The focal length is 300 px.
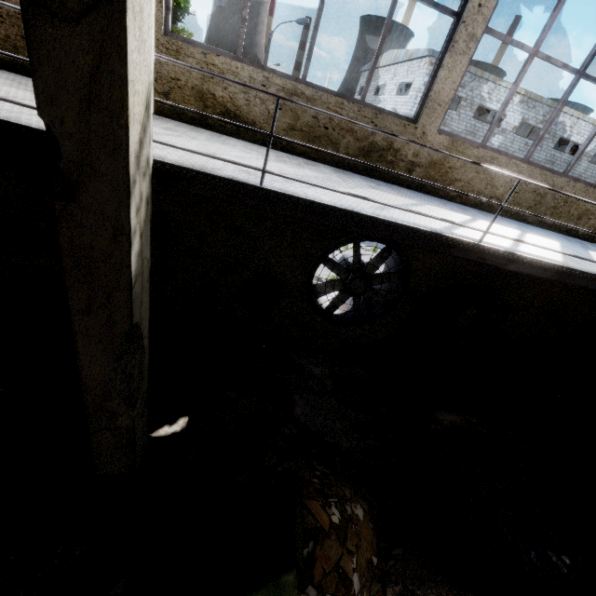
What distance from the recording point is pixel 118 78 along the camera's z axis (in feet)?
5.27

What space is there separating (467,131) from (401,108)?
608cm

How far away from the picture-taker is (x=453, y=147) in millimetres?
4898

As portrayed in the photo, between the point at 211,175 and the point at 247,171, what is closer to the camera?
the point at 211,175

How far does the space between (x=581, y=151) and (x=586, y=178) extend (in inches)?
1368

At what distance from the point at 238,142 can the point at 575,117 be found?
36.0 meters

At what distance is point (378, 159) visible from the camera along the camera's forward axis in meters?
4.88

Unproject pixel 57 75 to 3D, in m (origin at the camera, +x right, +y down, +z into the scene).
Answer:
(-1.27, -1.17, 1.58)

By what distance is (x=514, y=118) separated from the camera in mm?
25594

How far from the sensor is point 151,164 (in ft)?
7.38

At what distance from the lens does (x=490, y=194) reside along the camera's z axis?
541cm

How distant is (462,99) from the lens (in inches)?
959

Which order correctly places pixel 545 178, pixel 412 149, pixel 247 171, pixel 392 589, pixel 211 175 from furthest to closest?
pixel 545 178, pixel 412 149, pixel 392 589, pixel 247 171, pixel 211 175

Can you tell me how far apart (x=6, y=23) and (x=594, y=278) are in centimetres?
764

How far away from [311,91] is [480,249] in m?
3.20

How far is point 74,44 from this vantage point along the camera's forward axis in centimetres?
151

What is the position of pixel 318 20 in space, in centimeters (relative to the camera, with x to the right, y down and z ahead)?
(26, -364, 391)

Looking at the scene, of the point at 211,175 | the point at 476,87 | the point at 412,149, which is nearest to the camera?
the point at 211,175

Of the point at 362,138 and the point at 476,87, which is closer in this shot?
the point at 362,138

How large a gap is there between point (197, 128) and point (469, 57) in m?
4.01

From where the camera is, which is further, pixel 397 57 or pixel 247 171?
pixel 397 57

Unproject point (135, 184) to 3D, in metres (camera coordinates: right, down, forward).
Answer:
(-1.09, -0.76, 2.00)

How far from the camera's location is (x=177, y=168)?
2.39 m
